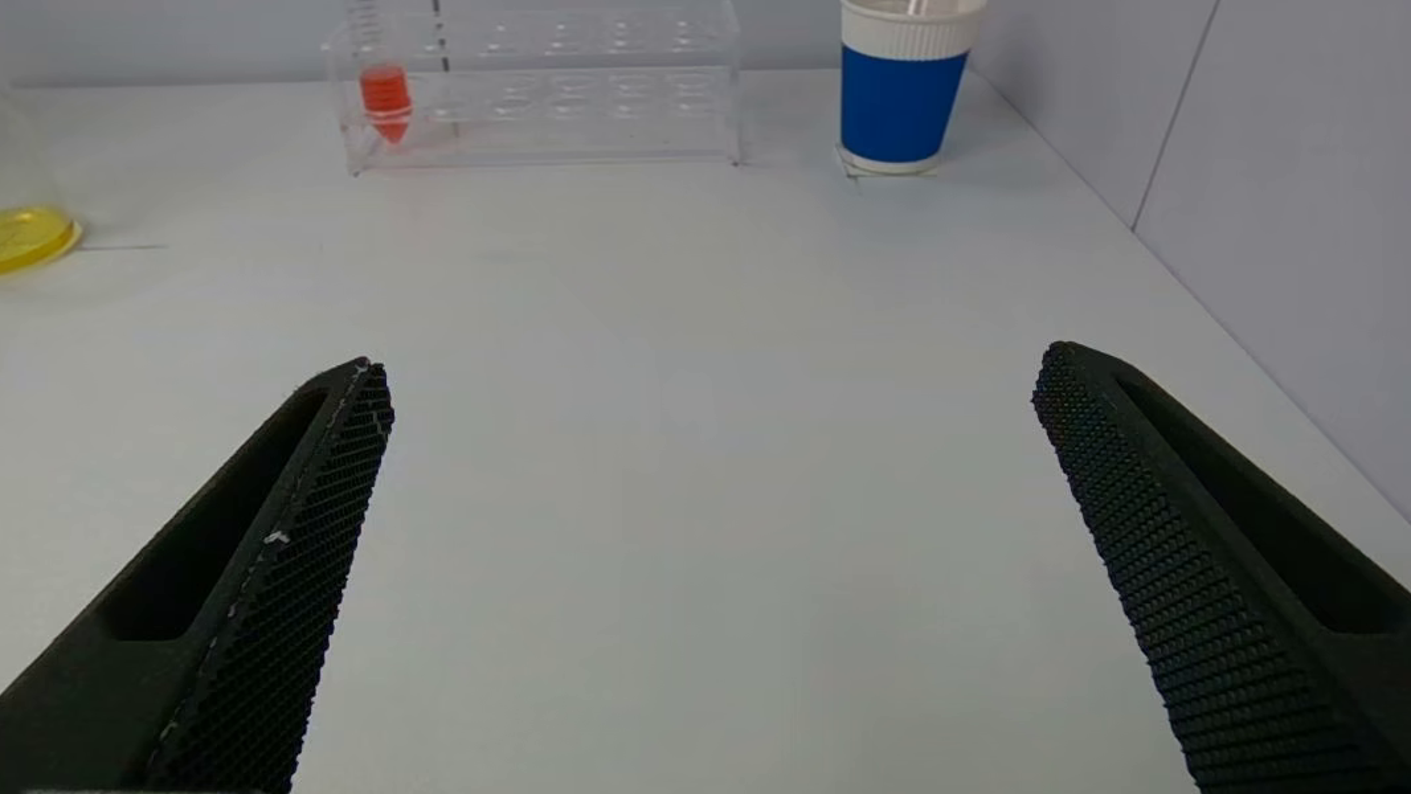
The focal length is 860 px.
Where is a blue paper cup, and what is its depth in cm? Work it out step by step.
Pixel: (902, 49)
Endpoints: (912, 172), (913, 15)
Apparent size = √((913 - 912)² + (172 - 15)²) = 157 px
Actual size ≈ 8.8 cm
Distance from the camera = focal length · actual size / apparent size = 860 · 8.8 / 157 = 48.2 cm
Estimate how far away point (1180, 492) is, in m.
0.091
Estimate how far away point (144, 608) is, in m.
0.081
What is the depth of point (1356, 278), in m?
0.307
